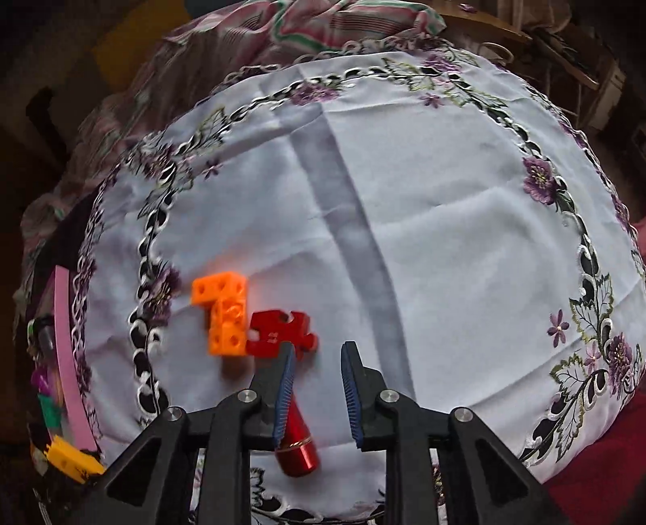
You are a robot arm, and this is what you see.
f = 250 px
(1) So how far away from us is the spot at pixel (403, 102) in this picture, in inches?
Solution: about 8.5 in
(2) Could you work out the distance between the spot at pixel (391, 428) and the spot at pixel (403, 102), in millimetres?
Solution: about 300 mm
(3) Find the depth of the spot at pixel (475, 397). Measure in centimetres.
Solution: about 13.0 cm
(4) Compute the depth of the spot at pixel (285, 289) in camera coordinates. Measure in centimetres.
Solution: about 18.3 cm
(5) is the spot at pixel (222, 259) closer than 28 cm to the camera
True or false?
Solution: true
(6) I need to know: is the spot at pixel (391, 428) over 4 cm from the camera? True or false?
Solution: true
